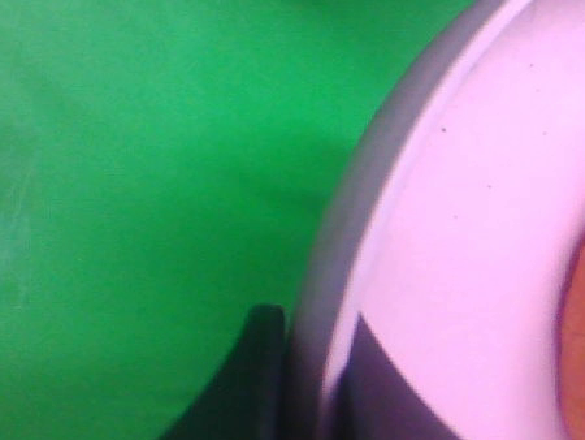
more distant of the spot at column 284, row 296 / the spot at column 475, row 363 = the spot at column 284, row 296
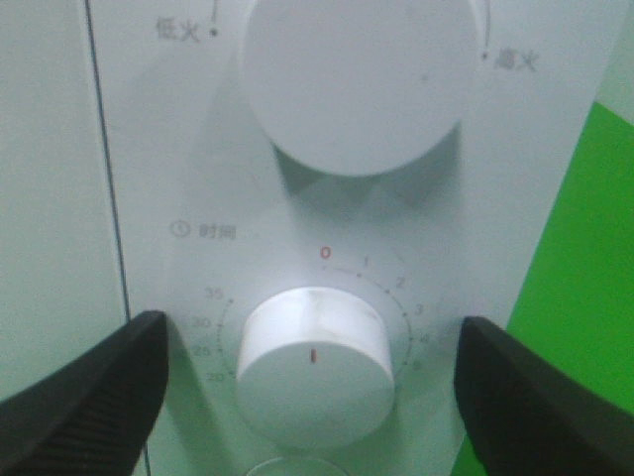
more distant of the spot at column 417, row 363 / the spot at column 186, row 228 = the spot at column 417, row 363
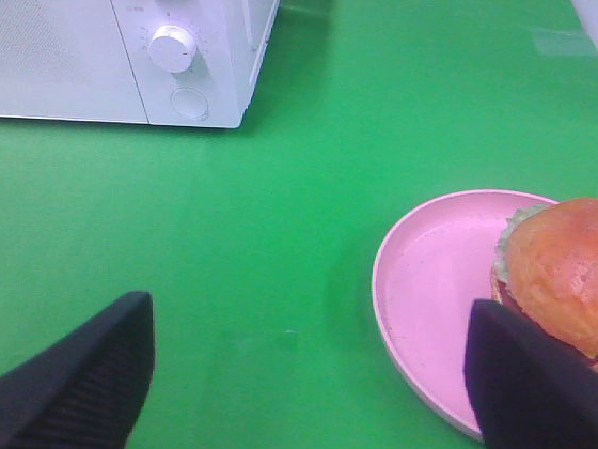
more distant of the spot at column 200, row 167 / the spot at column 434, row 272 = the spot at column 200, row 167
